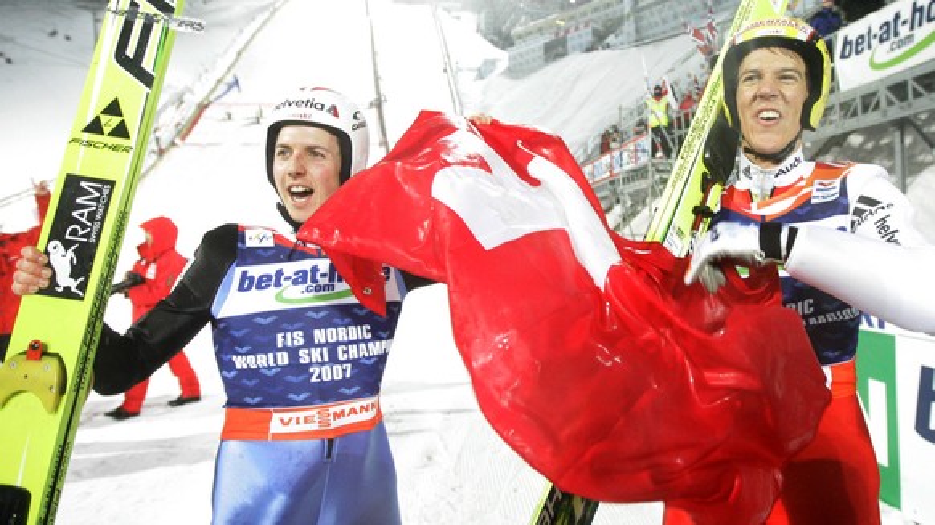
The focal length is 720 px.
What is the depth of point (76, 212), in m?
1.795
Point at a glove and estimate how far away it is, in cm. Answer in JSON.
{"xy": [738, 249], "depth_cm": 138.1}
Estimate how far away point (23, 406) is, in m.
1.721
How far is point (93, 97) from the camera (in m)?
1.860
